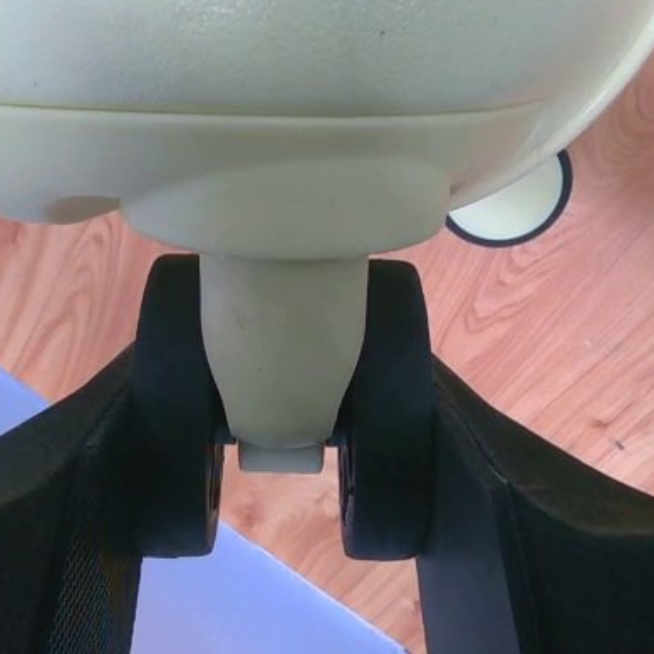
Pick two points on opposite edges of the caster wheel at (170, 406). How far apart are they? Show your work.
Physical size ≈ 1.3 cm
Edges: (131, 408), (221, 404)
Apparent size = √((221 - 131)² + (408 - 404)²) = 90 px
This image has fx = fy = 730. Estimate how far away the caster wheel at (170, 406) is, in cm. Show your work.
Depth = focal length × physical size / apparent size = 730 × 1.3 / 90 = 10.5 cm
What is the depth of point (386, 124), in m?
0.073
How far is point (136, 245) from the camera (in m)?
0.416
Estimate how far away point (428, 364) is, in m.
0.110
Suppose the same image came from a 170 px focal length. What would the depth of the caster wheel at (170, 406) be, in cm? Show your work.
Depth = focal length × physical size / apparent size = 170 × 1.3 / 90 = 2.5 cm
